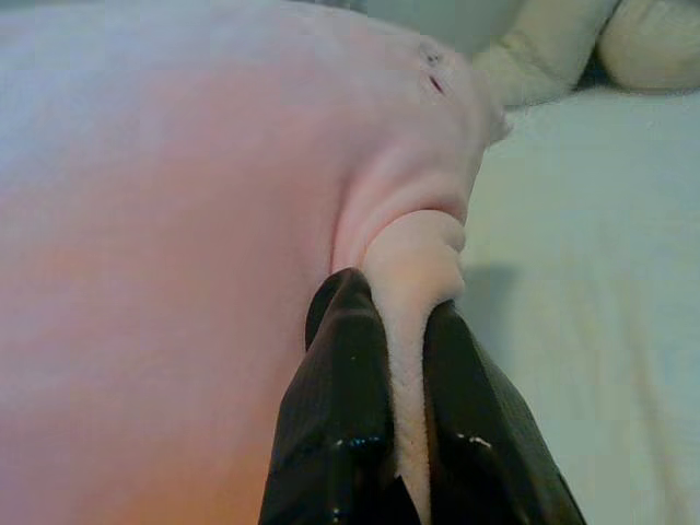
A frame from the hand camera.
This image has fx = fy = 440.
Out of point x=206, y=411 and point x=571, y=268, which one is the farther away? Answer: point x=571, y=268
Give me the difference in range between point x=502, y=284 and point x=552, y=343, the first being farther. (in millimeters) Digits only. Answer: 78
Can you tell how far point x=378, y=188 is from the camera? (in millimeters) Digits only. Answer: 115
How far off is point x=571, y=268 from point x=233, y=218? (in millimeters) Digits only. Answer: 455
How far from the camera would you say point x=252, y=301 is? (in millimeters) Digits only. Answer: 98
